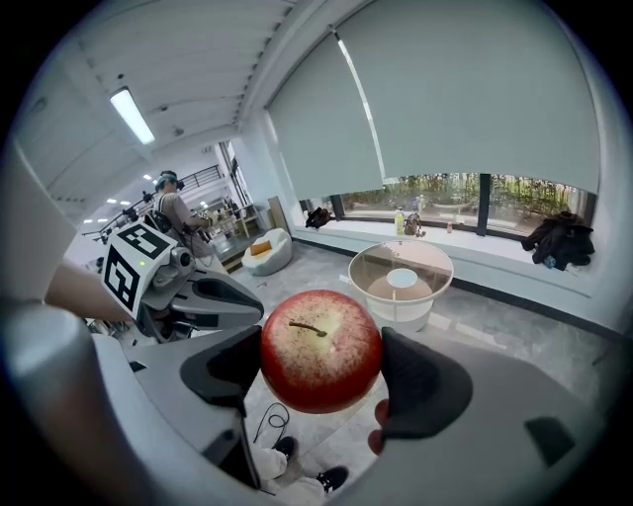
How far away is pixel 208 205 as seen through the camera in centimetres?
618.8

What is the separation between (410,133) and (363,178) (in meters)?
0.673

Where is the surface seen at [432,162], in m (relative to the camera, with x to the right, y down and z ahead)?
(0.957, -0.766, 0.958)

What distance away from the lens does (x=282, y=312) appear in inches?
3.47

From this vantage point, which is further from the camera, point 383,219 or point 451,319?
point 383,219

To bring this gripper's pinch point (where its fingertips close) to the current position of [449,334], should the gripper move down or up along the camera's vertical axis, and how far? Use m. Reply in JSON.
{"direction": "down", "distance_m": 0.507}

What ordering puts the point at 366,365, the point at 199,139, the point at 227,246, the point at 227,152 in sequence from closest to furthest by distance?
the point at 366,365 < the point at 199,139 < the point at 227,246 < the point at 227,152

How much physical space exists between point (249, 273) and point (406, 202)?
8.397 ft

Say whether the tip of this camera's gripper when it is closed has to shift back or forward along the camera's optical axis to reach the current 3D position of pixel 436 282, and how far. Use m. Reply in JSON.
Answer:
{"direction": "forward", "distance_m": 0.559}

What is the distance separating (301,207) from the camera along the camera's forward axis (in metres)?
2.838

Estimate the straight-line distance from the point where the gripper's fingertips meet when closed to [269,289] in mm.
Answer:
1945

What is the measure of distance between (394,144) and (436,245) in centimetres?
97.8

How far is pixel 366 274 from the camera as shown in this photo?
0.983m

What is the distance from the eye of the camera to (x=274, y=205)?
10.066 feet

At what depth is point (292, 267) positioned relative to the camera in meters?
2.225

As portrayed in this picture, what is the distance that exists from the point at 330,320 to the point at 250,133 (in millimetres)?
3674

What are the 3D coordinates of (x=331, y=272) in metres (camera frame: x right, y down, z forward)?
(0.167, 0.231, 1.848)

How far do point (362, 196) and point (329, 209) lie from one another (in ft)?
2.305

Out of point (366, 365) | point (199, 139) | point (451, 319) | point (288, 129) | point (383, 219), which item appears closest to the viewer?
point (366, 365)

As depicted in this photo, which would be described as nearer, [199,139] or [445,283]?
[445,283]

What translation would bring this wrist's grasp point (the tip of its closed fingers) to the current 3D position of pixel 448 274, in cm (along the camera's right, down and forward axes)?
(72.2, 6.0, 56.1)

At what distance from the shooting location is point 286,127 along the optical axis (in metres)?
1.946

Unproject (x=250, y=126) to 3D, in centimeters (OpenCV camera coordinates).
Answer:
(-133.5, -250.6, 228.0)

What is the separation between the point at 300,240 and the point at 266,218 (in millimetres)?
1267

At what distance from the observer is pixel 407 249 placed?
1052mm

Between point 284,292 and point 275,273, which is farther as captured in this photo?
point 275,273

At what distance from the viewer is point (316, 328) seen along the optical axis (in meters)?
0.076
